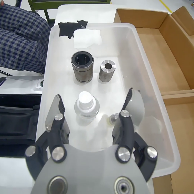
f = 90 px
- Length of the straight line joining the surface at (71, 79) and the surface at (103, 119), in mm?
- about 146 mm
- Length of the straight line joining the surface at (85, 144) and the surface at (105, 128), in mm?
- about 58 mm
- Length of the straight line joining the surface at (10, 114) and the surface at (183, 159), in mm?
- about 772 mm
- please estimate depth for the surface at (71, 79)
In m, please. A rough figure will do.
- about 0.25 m
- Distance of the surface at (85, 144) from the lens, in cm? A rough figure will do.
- about 20 cm
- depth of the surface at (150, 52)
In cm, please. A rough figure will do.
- about 30 cm
